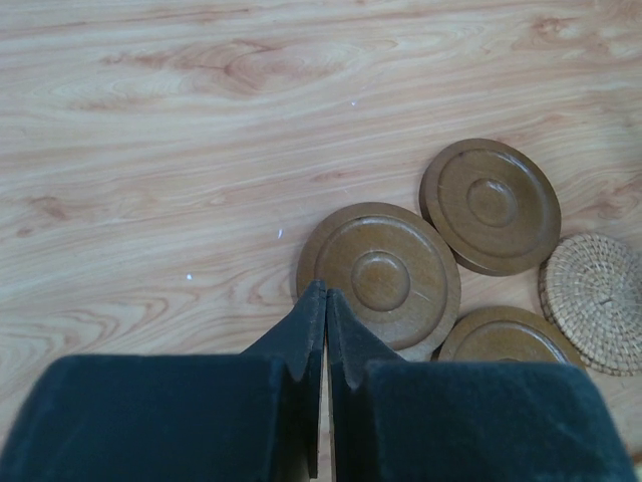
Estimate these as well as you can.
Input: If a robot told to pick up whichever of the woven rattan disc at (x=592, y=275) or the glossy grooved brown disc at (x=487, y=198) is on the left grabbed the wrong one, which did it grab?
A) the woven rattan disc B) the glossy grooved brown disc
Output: A
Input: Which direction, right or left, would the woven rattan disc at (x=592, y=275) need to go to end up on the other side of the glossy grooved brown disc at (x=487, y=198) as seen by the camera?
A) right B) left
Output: B
